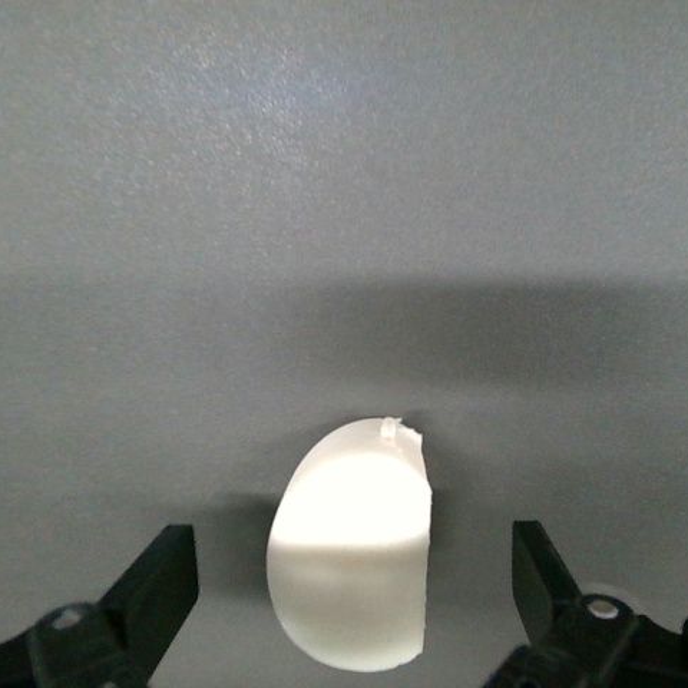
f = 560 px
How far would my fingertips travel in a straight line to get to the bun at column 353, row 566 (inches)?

roughly 1.1 in

